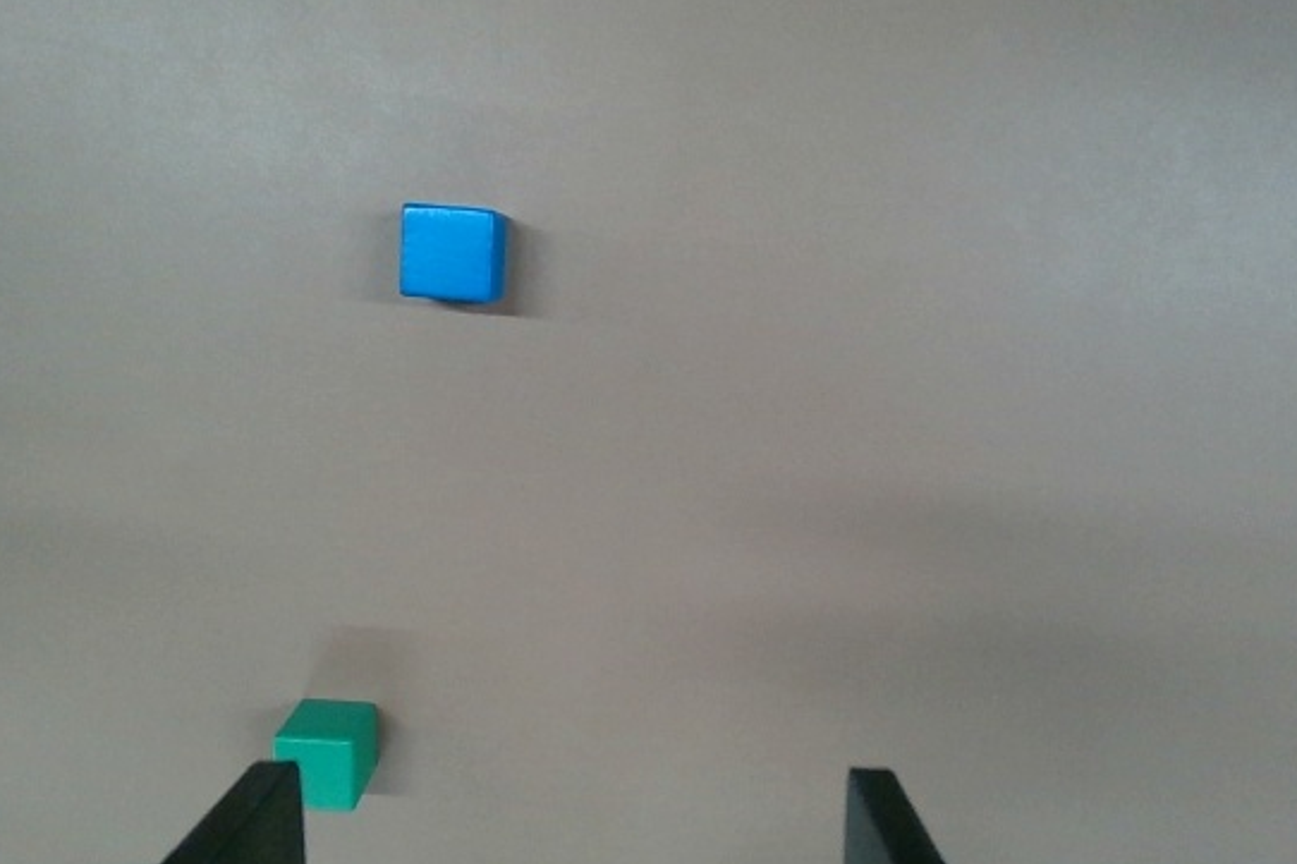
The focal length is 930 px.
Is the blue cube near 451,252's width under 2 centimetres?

no

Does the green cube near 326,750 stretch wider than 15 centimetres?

no

